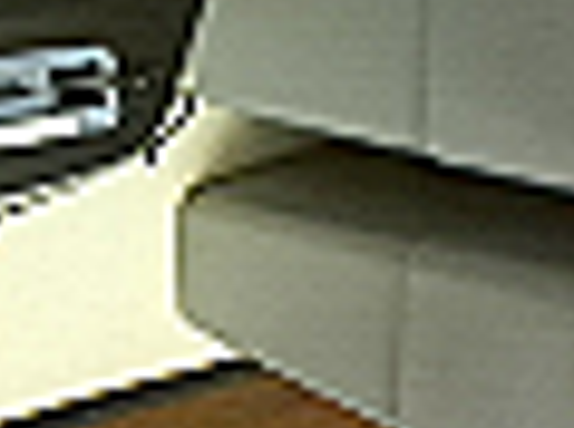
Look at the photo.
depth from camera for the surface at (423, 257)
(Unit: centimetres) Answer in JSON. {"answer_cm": 92.3}
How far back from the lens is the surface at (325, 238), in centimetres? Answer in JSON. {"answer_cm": 99.6}
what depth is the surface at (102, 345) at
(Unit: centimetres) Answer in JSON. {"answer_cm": 108.6}
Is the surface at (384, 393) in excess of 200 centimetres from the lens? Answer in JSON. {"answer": false}
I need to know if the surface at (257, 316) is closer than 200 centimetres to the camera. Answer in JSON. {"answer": true}
